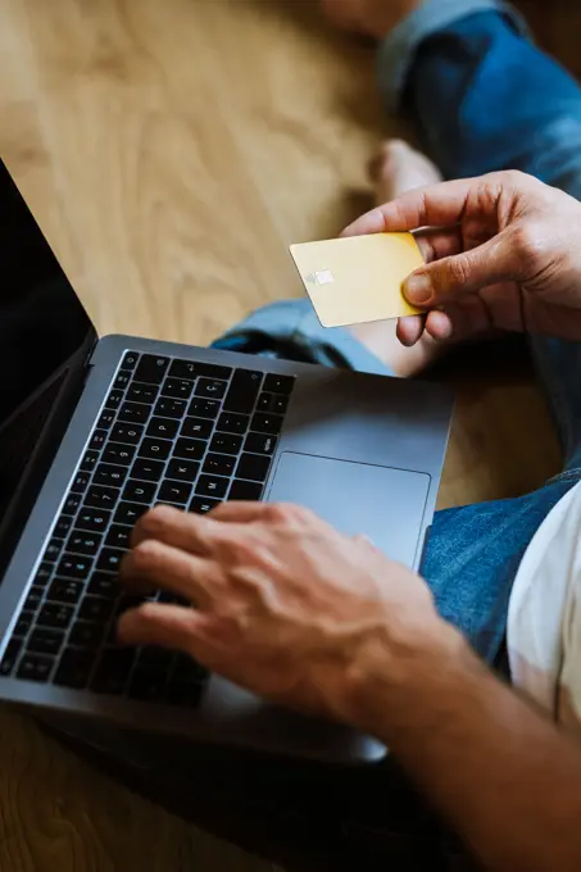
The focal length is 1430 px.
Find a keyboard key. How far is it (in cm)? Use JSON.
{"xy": [198, 369], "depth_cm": 82.4}
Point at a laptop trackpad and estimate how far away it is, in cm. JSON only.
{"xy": [357, 499], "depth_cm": 78.2}
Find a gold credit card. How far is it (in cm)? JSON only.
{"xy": [358, 277], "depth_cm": 82.6}
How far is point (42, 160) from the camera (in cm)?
103.9
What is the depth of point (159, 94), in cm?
107.8
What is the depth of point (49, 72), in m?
1.087
